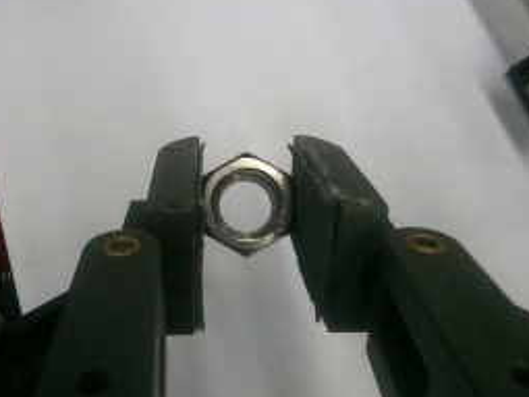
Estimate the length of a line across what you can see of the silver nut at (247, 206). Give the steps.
True size ≈ 2.1 cm
Endpoints: (247, 154), (247, 254)
Size in the image = 254 - 154 = 100 px
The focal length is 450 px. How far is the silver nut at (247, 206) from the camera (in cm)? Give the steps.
Distance from the camera = focal length · true size / size in the image = 450 · 2.1 / 100 = 9.4 cm
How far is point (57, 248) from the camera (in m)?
0.16
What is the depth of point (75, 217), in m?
0.16
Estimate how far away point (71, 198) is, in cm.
15.9
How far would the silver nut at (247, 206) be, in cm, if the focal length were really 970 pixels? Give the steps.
Distance from the camera = focal length · true size / size in the image = 970 · 2.1 / 100 = 20.4 cm
